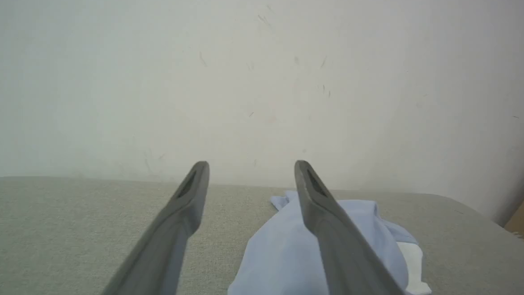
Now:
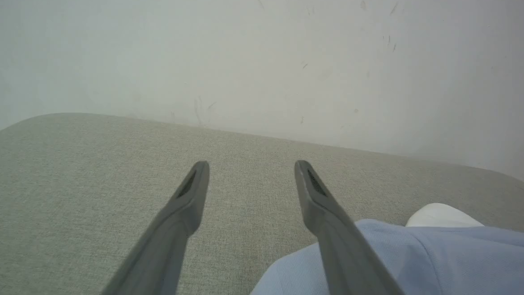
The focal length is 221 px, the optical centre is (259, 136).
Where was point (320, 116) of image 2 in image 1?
[272, 158]
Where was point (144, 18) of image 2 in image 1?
[88, 75]
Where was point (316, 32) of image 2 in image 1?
[258, 83]
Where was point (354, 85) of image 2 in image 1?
[299, 128]
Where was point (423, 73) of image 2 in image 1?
[359, 114]
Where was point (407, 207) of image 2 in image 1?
hidden
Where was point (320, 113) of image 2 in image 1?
[271, 155]
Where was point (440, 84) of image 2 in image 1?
[374, 122]
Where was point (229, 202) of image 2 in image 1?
hidden
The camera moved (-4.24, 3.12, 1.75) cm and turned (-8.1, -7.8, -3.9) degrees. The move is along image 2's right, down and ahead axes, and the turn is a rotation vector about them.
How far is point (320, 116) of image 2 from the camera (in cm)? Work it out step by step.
In image 1: (272, 158)
Lens distortion: small
Corrected for the turn = (272, 158) rotated by (8.1, 7.8, 3.9) degrees = (302, 129)
Disparity in x = 302 - 320 = -18 px
Pixels from centre = 302 - 259 = 43 px
Depth = (focal length * move right - pixels from centre * move ahead) / disparity = (221 * (-4.24) - 43 * 1.75) / (-18) = (-937.04 - 75.25) / (-18) = -1012.29 / (-18) = 56.2 cm
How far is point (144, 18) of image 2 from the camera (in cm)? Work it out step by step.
In image 1: (88, 75)
Lens distortion: small
Corrected for the turn = (88, 75) rotated by (8.1, 7.8, 3.9) degrees = (130, 37)
Disparity in y = 37 - 18 = 19 px
Pixels from centre = 37 - 136 = -99 px
Depth = (focal length * move down - pixels from centre * move ahead) / disparity = (221 * 3.12 - (-99) * 1.75) / 19 = (689.52 - (-173.25)) / 19 = 862.77 / 19 = 45.4 cm
